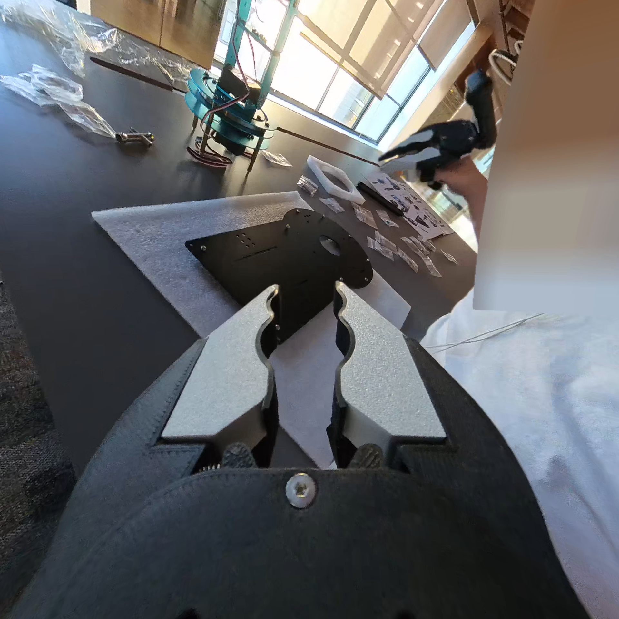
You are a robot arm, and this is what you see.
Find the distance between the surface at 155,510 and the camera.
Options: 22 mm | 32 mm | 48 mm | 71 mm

48 mm

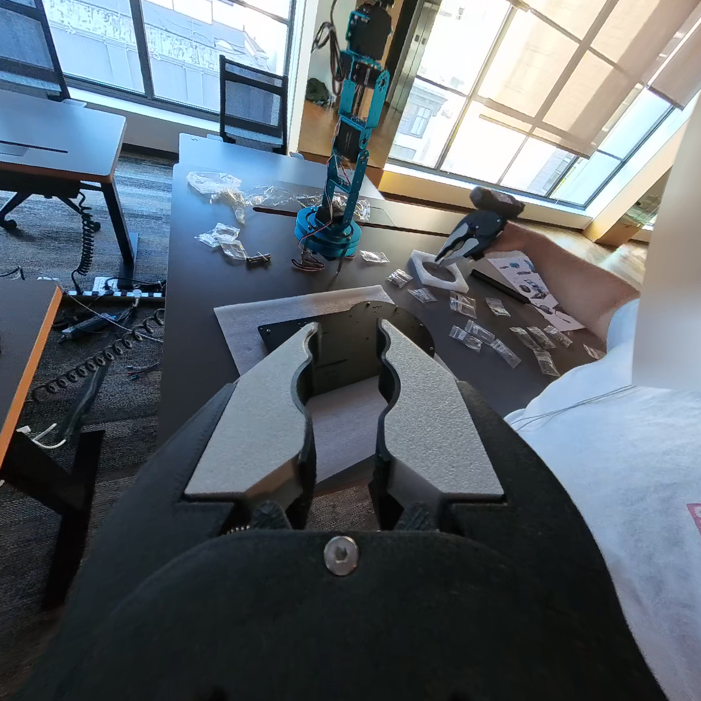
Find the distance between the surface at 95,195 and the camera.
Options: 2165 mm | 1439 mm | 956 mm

2165 mm

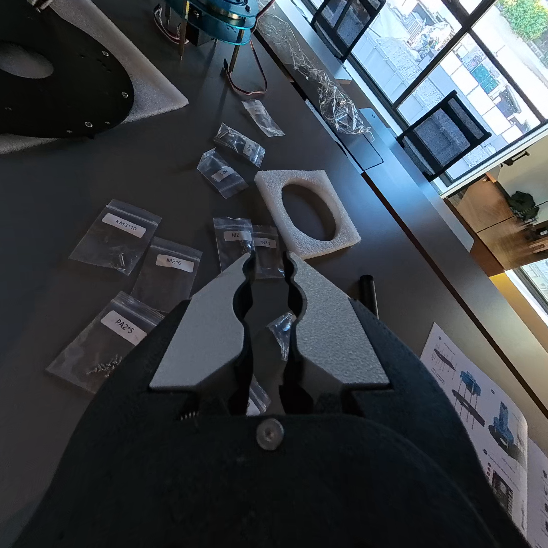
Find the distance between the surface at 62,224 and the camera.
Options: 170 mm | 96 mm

170 mm

